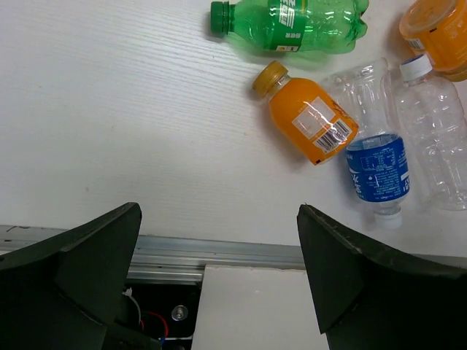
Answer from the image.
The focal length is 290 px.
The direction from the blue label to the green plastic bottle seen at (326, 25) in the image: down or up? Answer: up
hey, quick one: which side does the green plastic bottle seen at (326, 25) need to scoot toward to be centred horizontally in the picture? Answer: left
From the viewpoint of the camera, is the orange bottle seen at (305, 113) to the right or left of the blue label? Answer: left
